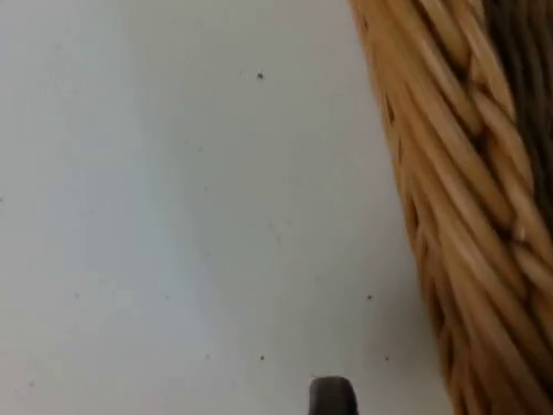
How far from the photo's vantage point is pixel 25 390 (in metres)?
0.145

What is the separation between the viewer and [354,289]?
0.163 m

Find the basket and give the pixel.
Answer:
[461,232]

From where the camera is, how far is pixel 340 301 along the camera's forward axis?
0.162 m

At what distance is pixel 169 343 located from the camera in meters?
0.152

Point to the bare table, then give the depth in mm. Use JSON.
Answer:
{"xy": [120, 198], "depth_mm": 152}

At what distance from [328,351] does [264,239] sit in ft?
0.101

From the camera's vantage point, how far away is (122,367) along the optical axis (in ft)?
0.490

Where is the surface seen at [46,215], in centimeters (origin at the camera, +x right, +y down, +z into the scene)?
(-5.0, 0.2, 14.9)

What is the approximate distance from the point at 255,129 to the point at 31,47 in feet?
0.171

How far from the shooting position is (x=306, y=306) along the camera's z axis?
0.159m

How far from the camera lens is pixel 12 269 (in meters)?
0.147

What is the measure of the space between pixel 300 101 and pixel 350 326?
0.182 ft

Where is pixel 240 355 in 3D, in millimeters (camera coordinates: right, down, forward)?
(-8, 34, 155)

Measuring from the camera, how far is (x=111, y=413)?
14.8 cm

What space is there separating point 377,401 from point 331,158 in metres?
0.060
